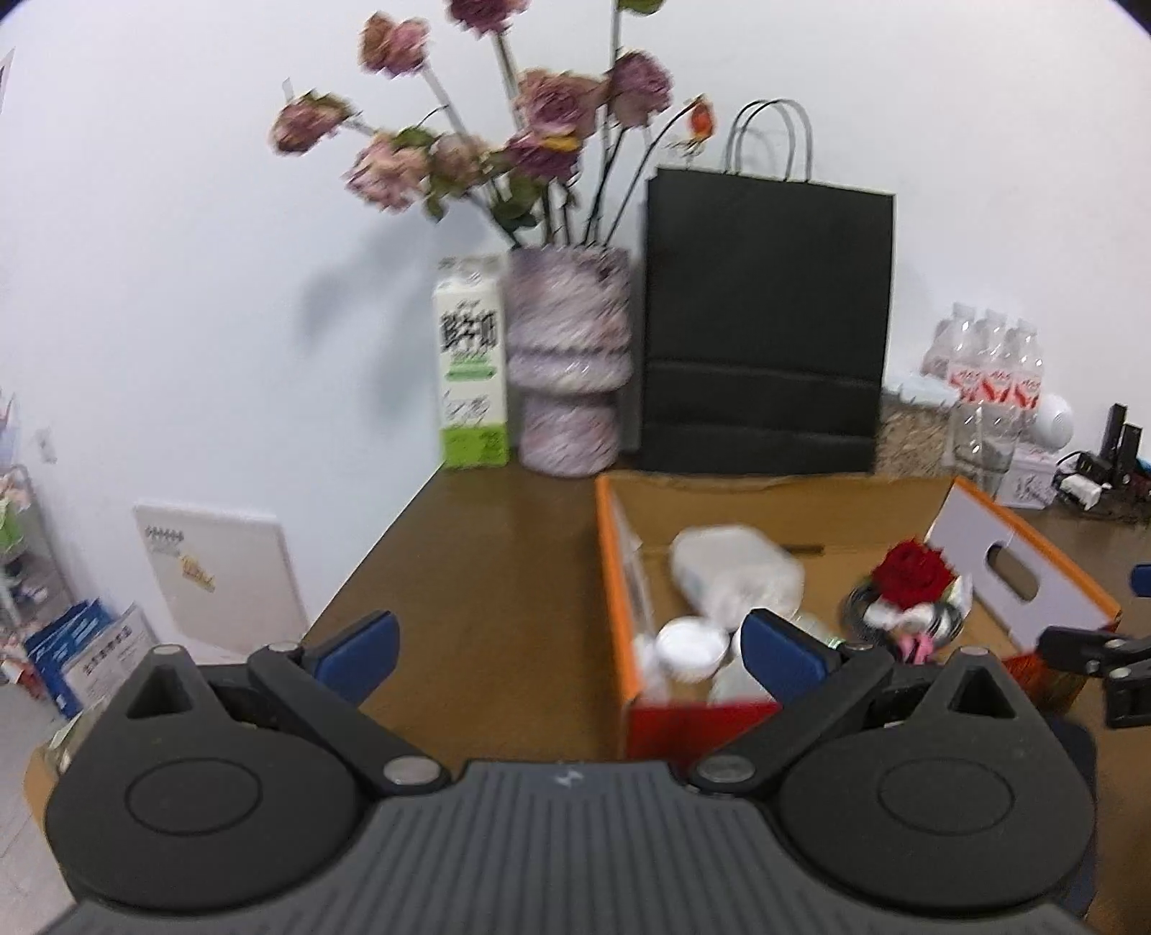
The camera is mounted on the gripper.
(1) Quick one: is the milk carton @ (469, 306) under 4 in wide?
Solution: Yes.
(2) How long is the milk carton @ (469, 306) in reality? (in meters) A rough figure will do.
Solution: About 0.24 m.
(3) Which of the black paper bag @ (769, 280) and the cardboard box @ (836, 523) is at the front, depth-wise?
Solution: The cardboard box.
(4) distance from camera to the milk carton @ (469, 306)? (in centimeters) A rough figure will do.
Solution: About 54 cm.
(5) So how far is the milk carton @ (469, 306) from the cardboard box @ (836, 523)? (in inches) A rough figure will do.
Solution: About 17 in.
